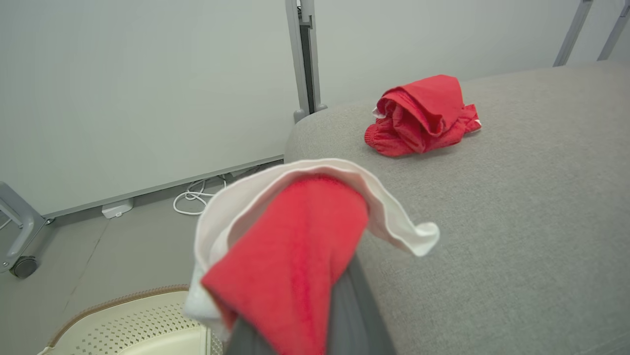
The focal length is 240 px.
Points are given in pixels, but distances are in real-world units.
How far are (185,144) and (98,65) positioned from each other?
0.286 m

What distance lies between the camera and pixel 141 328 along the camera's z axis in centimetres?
47.5

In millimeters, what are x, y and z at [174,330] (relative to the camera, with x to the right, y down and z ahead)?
(-291, 327, 493)

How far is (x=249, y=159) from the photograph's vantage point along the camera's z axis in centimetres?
86.0

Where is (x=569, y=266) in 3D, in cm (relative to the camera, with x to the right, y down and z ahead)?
(23.3, 8.2, 20.3)

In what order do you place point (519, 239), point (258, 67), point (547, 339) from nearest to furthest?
point (547, 339), point (519, 239), point (258, 67)

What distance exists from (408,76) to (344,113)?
0.492 metres

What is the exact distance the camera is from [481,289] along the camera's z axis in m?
0.202

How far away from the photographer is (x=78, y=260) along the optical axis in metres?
0.698

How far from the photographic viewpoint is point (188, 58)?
62.2cm

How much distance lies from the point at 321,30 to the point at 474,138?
1.717 ft

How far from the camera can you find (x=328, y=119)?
0.472 meters

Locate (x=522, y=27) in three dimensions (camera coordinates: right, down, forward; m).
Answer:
(0.757, -0.534, 0.815)

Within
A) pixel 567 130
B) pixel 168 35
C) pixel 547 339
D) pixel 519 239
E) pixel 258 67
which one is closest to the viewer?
pixel 547 339

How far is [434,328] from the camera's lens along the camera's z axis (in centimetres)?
19.2

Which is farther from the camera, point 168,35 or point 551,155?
point 168,35

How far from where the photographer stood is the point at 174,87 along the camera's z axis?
65.3 cm

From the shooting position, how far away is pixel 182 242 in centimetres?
71.8

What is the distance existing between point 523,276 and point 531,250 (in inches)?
1.19

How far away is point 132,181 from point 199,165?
222 mm

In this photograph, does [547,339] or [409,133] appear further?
[409,133]

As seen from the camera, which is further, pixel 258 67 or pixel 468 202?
pixel 258 67

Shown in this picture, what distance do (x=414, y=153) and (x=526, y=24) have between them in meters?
0.941
